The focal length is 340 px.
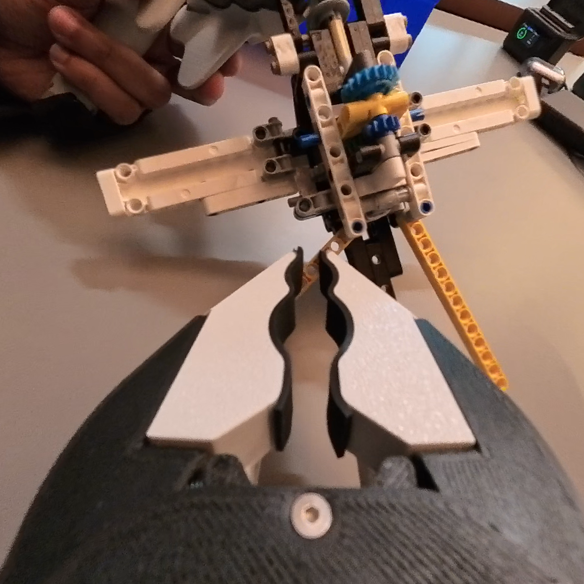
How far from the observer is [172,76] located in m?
0.21

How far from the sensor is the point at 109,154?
21.6 cm

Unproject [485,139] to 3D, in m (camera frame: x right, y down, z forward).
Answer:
(0.202, -0.159, 0.330)

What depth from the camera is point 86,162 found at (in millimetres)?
208

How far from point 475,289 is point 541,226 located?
0.12 metres

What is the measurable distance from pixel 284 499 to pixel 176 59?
243mm

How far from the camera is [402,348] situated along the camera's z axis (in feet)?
0.27

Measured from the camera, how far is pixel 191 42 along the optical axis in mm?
181

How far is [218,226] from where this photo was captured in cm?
20.6

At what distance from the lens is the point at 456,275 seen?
0.23 meters

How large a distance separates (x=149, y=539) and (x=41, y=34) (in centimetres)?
23.9

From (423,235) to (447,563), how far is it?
4.85 inches

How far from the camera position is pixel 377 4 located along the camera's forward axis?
132 millimetres

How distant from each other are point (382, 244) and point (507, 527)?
11.4cm

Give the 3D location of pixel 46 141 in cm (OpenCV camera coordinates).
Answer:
(-14.5, -9.1, 21.0)

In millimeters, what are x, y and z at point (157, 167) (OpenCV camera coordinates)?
(-55, -53, 144)

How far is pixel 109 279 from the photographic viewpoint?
0.580 ft
